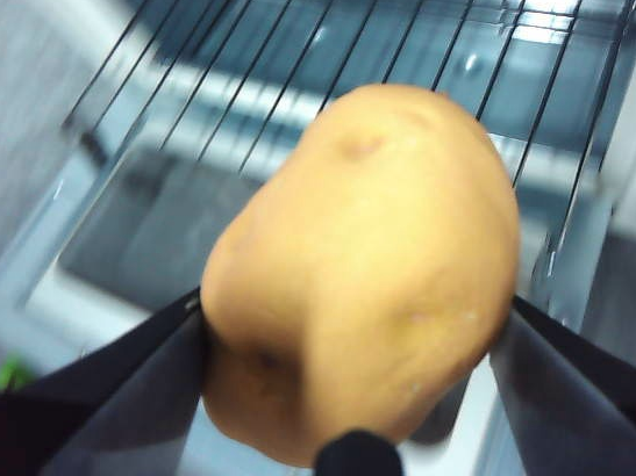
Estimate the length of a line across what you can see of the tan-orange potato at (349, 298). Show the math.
Physical size: about 8.1 cm
Endpoints: (236, 439), (484, 131)
Size in pixels = sqrt((484 - 236)^2 + (439 - 131)^2) = 395 px
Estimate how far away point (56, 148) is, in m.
0.378
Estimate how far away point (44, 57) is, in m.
0.429
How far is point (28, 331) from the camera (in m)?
0.311
